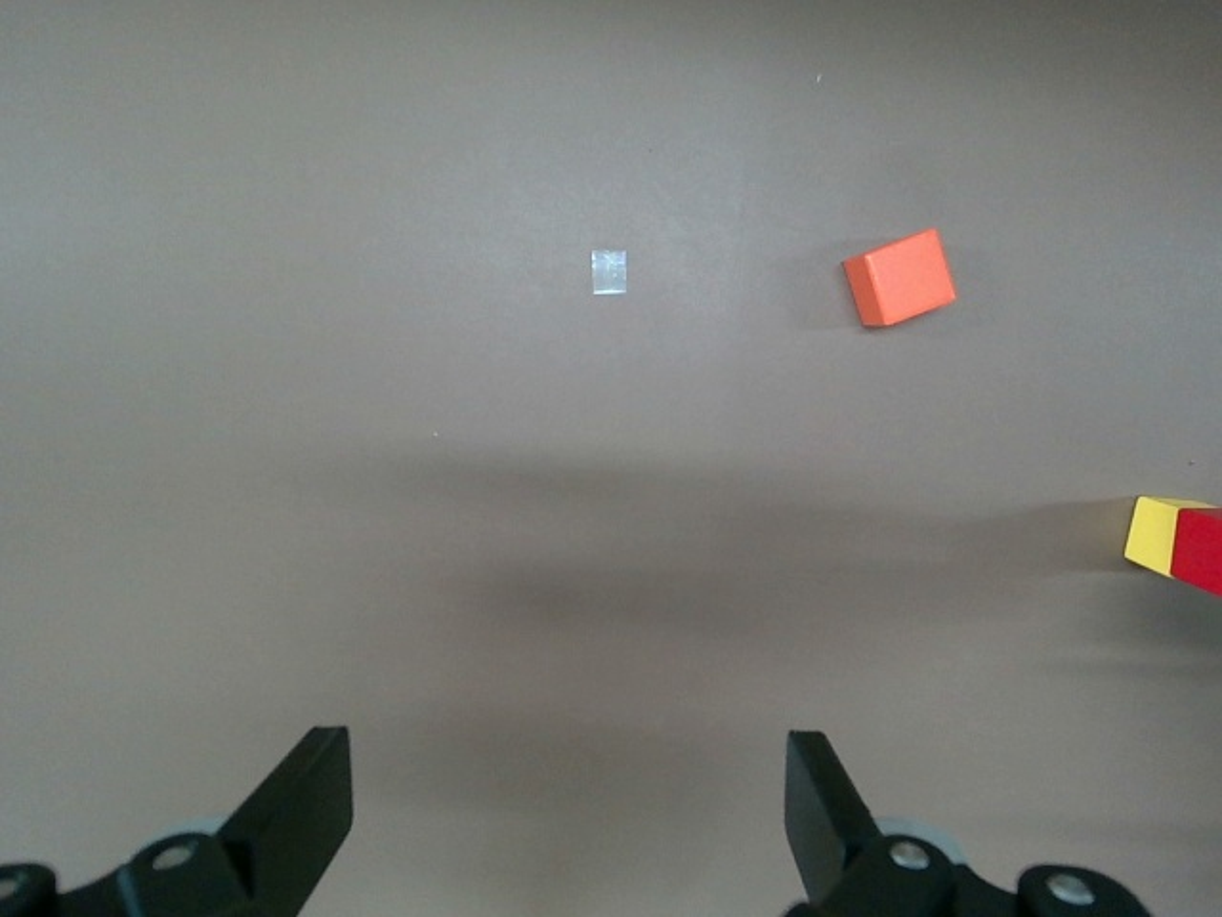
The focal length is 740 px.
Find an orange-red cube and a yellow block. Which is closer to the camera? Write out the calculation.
Orange-red cube: at (900, 277), depth ≈ 48.2 cm
Yellow block: at (1152, 535), depth ≈ 53.4 cm
Depths: 48.2 < 53.4
Closer: orange-red cube
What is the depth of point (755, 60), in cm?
50.3
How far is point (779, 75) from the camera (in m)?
0.505
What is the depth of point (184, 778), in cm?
60.2
